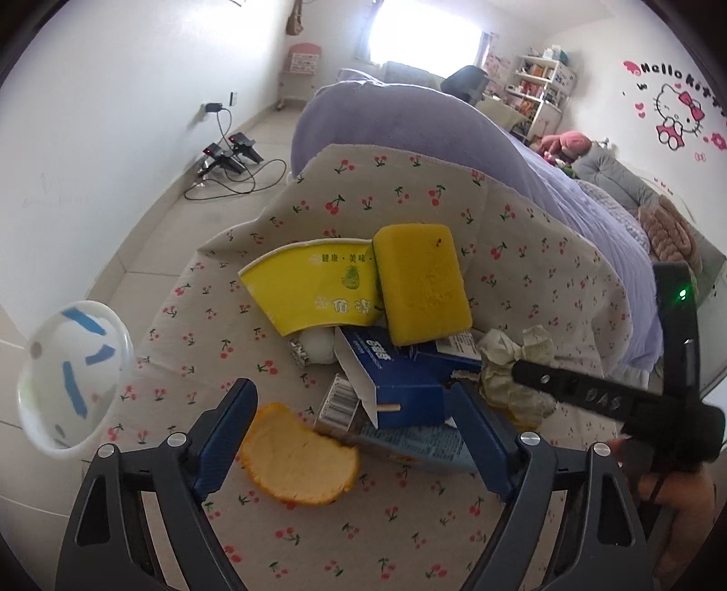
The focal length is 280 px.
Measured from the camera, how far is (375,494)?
16.8 centimetres

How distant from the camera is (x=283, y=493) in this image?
0.14 meters

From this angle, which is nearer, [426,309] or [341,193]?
[426,309]

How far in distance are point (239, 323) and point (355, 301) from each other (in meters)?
0.11

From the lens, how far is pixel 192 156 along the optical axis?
88.9cm

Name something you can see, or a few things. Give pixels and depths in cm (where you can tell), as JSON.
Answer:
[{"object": "yellow sponge", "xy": [420, 282], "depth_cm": 18.7}, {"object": "cherry-print cloth", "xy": [408, 196], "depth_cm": 21.4}, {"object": "white bin", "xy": [68, 364]}, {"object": "blue carton", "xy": [390, 378], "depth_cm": 15.1}, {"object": "flattened yellow paper cup", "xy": [309, 287], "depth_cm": 20.1}, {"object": "purple blanket", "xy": [408, 118], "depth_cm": 20.7}]

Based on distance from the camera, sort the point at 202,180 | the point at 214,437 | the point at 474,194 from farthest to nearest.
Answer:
the point at 202,180 → the point at 474,194 → the point at 214,437

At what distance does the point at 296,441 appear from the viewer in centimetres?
17.2

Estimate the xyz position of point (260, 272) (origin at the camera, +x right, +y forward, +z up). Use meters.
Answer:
(-0.078, 0.218, 0.027)

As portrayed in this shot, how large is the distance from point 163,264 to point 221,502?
72.8 cm

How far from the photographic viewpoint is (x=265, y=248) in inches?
10.72

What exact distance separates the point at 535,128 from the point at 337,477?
10.294 feet

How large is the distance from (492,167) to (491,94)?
324.6 cm

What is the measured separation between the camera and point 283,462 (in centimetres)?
15.8

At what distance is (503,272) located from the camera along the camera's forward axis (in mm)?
232

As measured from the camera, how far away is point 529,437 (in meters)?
0.07

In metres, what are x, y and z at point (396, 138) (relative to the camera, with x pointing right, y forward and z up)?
(0.036, 0.211, 0.146)

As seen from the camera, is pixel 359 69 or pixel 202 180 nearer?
pixel 202 180
